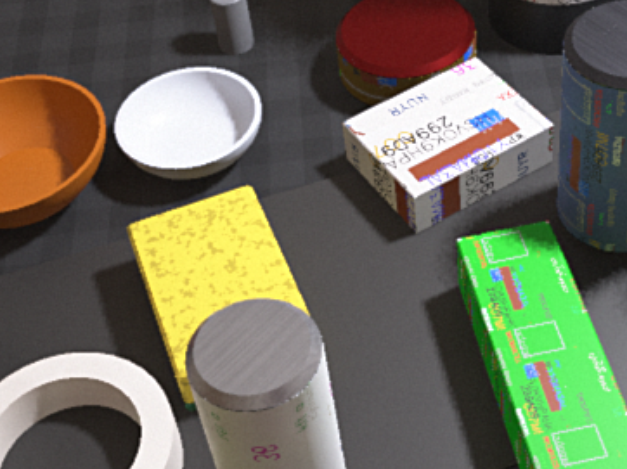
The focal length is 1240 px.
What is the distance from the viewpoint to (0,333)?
2.185 feet

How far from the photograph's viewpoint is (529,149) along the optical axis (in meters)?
0.685

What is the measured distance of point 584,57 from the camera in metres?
0.577

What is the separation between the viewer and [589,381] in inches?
22.01

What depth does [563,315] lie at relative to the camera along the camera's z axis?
23.03 inches

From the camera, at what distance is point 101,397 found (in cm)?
62.0
